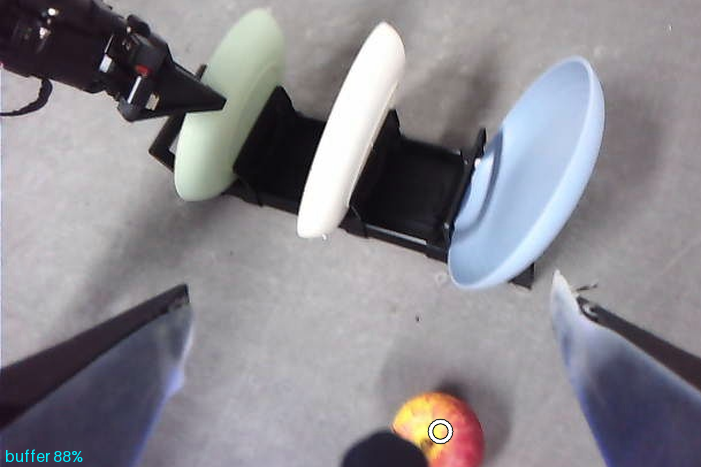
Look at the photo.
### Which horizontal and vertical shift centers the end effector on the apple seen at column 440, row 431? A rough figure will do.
I'd say 5 cm right and 22 cm down.

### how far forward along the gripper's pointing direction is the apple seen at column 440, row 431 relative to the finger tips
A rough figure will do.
Close to 17 cm.

